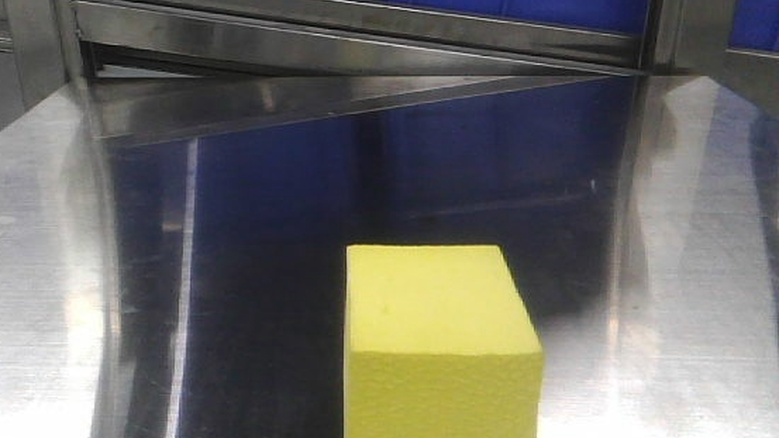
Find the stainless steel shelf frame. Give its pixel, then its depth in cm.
(148, 59), 76.7 cm
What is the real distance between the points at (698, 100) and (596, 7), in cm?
14.4
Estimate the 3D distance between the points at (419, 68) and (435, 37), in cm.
5.3
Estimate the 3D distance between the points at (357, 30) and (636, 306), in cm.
46.9
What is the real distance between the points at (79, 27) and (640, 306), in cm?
57.8
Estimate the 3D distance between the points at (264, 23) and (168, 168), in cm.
22.3
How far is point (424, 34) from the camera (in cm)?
72.1
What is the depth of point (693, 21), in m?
0.652
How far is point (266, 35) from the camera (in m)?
0.690
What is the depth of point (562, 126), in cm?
78.2
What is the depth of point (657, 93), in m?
0.691
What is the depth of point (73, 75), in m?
0.703
